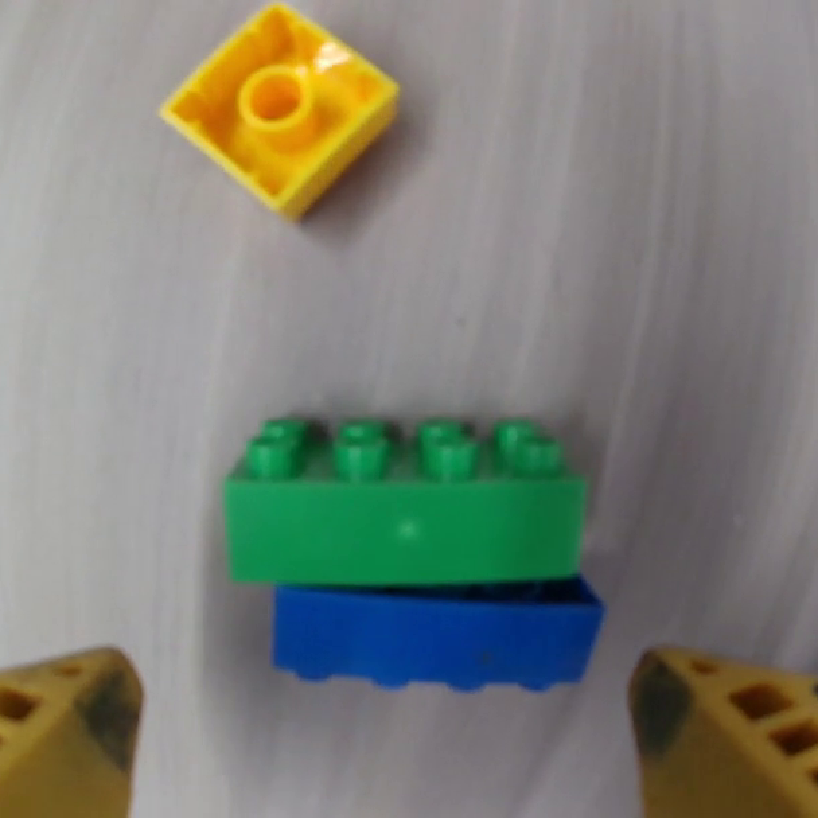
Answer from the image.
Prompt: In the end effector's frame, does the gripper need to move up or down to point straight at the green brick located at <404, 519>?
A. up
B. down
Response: A.

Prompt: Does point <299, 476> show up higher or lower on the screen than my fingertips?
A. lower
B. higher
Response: B.

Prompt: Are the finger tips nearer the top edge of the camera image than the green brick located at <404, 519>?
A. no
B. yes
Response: A.

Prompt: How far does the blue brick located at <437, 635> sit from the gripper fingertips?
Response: 1.3 cm

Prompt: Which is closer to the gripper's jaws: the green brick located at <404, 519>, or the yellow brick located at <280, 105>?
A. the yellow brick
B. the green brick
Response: B.

